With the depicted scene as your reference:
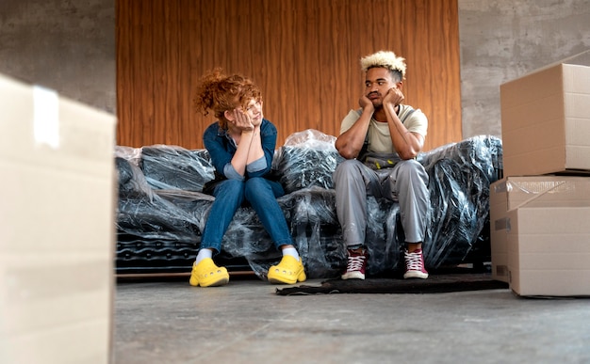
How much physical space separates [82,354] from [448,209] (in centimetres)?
232

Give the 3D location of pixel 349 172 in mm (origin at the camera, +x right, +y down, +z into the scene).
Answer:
(204, -35, 2629)

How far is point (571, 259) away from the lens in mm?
1806

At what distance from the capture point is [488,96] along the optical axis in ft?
17.2

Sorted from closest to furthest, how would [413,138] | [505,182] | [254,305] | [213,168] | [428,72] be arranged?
[254,305] → [505,182] → [413,138] → [213,168] → [428,72]

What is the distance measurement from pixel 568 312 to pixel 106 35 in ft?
15.9

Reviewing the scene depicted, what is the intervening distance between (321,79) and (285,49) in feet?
1.23

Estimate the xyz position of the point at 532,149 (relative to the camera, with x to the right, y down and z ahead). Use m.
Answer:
(0.72, -0.10, 2.12)

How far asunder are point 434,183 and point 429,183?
1.1 inches

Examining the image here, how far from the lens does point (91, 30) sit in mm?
5648

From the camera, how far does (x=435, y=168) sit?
2920 millimetres

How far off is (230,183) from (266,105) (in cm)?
275

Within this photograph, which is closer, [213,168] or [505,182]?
[505,182]

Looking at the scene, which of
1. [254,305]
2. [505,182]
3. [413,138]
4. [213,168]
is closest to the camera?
[254,305]

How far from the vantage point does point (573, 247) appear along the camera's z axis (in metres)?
1.81

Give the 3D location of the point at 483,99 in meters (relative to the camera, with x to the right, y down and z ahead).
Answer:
(1.41, -0.62, 5.25)

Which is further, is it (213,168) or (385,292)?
(213,168)

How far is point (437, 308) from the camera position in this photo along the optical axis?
5.32 feet

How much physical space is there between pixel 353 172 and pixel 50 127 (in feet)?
6.67

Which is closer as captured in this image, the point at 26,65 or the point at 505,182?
the point at 505,182

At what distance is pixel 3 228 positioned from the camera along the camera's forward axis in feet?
1.96

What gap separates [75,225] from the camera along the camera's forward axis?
2.24 ft

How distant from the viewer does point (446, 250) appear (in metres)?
2.86
